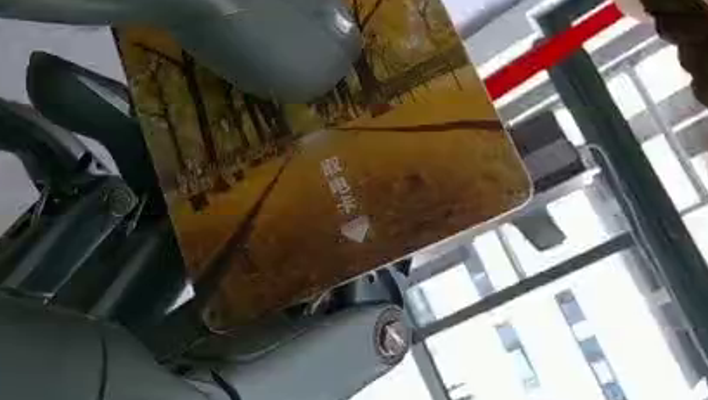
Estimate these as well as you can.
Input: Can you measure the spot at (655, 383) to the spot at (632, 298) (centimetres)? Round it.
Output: 38 cm
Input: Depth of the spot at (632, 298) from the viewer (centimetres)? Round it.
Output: 340 cm
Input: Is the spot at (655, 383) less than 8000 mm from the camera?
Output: yep
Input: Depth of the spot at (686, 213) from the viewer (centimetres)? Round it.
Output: 316 cm
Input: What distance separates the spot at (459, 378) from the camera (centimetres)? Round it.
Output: 384 cm
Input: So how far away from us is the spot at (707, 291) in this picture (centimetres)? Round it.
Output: 299 cm
